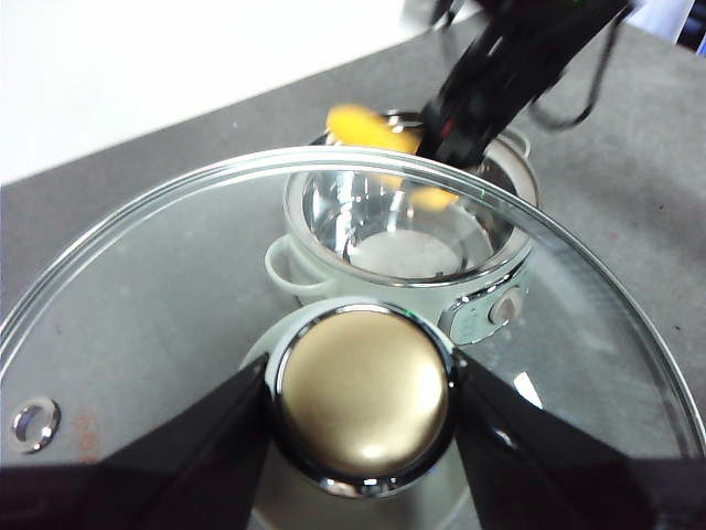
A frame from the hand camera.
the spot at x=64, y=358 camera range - 51.5 centimeters
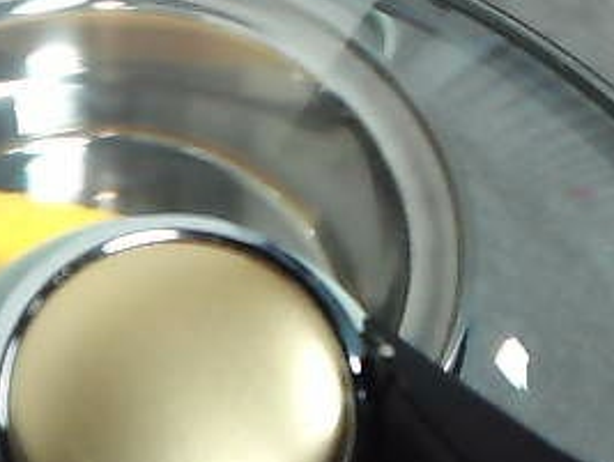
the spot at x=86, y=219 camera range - 29.5 centimeters
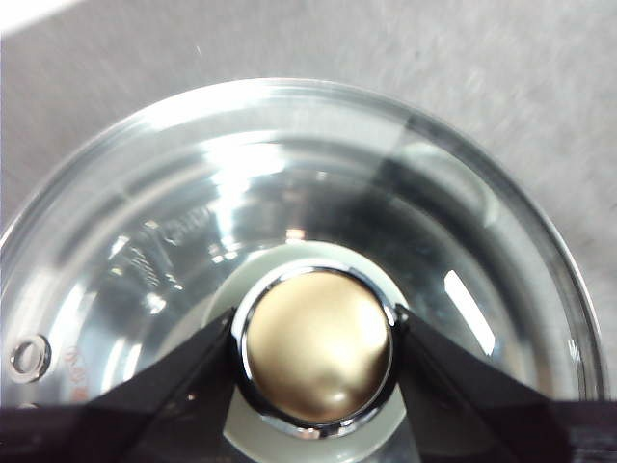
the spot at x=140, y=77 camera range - 43.3 centimeters
